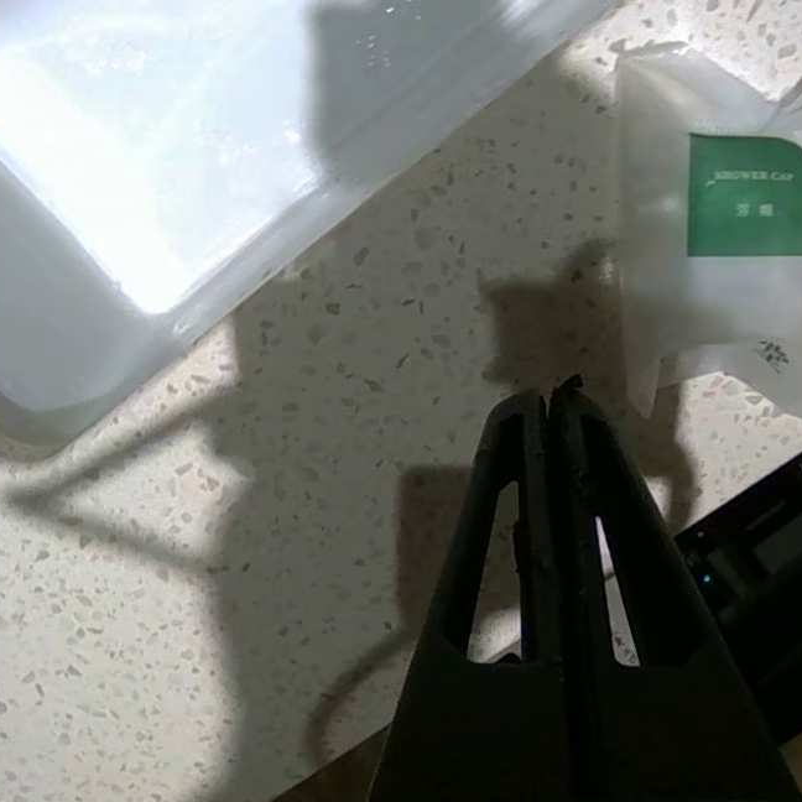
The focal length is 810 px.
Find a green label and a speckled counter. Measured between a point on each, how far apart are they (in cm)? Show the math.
Green label: pixel (755, 198), depth ≈ 17.8 cm
Speckled counter: pixel (58, 619), depth ≈ 23.6 cm
Difference across the image ≈ 21.4 cm
Depth difference = 23.6 − 17.8 = 5.8 cm
Total distance = √(difference across the image² + depth difference²) = √(21.4² + 5.8²) = 22.2 cm
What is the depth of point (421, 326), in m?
0.211
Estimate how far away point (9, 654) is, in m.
0.239
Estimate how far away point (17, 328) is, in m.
0.256
